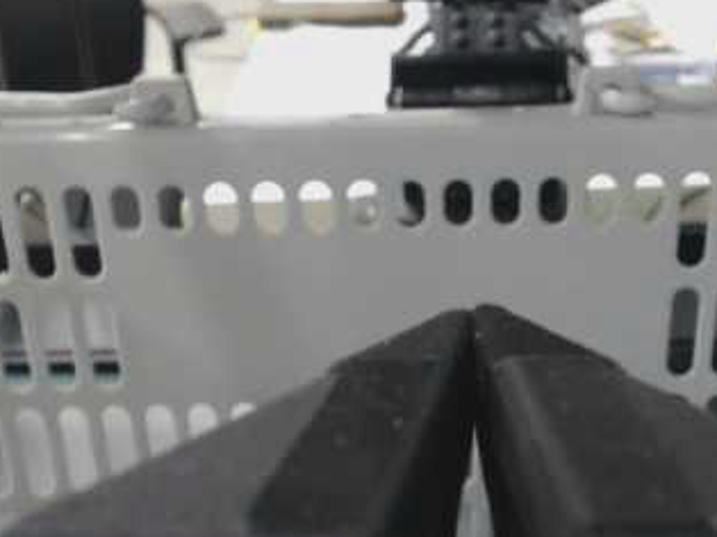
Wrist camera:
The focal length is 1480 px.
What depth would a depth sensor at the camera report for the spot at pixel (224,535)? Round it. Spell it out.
three inches
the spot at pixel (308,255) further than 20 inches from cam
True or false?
false
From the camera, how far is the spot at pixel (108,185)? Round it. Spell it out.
sixteen inches
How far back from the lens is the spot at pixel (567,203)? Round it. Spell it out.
sixteen inches
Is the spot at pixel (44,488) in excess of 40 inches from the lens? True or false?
false
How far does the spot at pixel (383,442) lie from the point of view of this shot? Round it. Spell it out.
four inches
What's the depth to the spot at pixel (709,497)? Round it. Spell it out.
four inches
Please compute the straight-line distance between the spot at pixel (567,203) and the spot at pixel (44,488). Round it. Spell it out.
seven inches
